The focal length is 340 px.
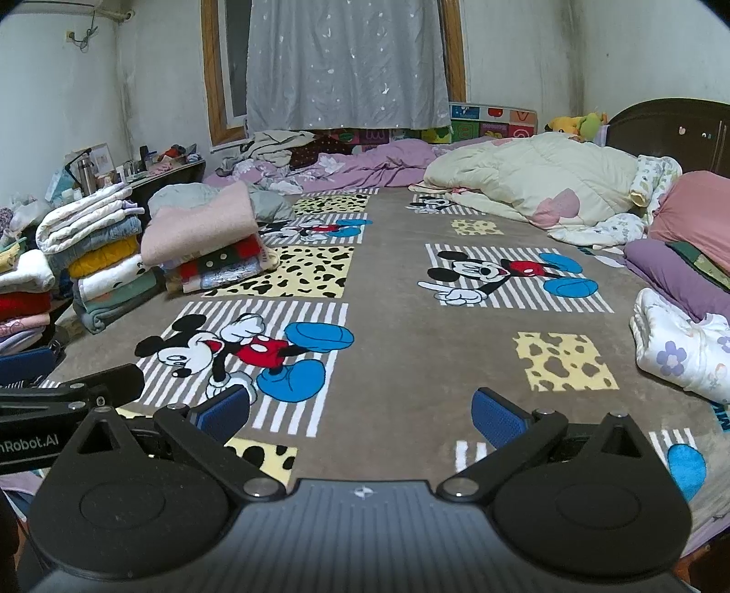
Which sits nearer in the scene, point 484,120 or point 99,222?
point 99,222

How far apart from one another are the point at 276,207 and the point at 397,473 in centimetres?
98.1

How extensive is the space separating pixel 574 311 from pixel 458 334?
237 mm

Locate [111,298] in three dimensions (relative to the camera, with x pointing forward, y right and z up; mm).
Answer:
(578, -532, 21)

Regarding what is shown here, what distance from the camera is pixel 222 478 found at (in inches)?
2.28

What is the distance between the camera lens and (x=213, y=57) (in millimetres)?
1514

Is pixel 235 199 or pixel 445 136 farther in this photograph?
pixel 445 136

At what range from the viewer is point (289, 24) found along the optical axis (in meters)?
1.341

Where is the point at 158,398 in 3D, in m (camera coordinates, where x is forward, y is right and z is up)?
(0.403, -0.286, -0.127)

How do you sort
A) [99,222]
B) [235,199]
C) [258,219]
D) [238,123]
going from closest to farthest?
[99,222] < [235,199] < [258,219] < [238,123]

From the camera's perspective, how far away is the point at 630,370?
1.234ft

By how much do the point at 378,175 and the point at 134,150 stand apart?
1836 mm

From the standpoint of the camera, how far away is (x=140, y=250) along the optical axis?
613mm

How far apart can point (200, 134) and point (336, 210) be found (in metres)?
1.388

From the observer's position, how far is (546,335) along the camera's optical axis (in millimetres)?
473

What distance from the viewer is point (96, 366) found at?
1.515 ft

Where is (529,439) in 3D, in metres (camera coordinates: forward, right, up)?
(0.072, 0.041, -0.033)

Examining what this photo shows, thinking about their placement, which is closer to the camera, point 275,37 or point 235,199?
point 235,199

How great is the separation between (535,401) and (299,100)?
6.004 feet

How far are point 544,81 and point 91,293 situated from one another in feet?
7.322

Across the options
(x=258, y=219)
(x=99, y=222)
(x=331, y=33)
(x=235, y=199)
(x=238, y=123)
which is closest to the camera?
(x=99, y=222)

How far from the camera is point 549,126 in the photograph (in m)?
1.487

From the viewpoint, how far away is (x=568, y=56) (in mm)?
1293
